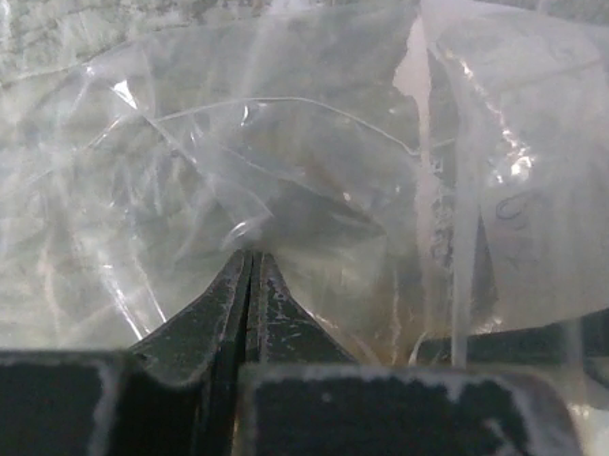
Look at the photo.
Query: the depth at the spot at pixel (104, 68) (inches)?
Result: It's about 4.9 inches away.
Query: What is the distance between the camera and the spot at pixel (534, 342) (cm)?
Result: Its depth is about 13.1 centimeters.
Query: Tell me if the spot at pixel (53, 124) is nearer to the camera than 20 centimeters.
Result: yes
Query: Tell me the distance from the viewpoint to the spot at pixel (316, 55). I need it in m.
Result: That's 0.133 meters.
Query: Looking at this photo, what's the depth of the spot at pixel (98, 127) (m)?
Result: 0.129 meters.
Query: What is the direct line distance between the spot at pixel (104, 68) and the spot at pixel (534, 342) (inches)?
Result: roughly 4.8 inches
